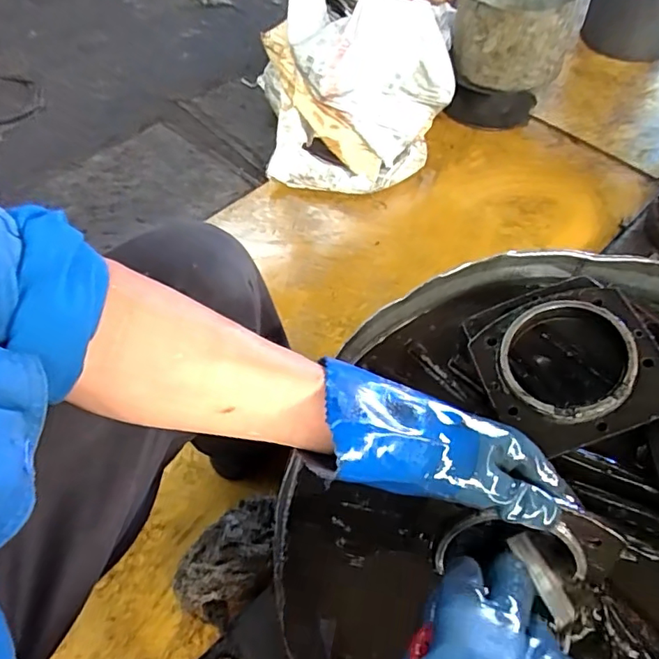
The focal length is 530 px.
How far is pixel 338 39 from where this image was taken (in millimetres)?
1245

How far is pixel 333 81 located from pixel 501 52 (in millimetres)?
392

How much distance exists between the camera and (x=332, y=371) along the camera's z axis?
15.23 inches

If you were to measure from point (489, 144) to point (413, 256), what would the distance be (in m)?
0.432

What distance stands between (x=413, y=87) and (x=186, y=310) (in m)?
1.108

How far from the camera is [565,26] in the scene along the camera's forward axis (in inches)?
46.75

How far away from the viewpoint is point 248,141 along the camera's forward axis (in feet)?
4.549

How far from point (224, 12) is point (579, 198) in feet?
4.060

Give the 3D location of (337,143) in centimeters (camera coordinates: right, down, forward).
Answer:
(2.2, -44.0, 129.4)

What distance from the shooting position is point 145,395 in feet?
1.168

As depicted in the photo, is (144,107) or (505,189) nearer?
(505,189)

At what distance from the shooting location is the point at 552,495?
39.0 centimetres

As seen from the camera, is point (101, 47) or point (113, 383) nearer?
point (113, 383)

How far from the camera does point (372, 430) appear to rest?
0.346 metres

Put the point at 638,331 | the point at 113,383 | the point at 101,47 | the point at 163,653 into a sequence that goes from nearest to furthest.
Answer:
the point at 113,383, the point at 638,331, the point at 163,653, the point at 101,47

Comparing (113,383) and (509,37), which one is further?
(509,37)

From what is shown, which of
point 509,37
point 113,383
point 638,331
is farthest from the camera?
point 509,37

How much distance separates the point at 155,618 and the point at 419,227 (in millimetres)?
912

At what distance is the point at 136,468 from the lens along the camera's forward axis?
0.415 m

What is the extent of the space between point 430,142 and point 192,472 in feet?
3.272

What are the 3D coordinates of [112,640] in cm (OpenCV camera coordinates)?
(-30.8, 44.4, 74.0)

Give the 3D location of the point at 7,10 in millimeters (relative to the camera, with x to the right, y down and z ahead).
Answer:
(-961, -949, 1718)

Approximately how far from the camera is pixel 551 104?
1400mm
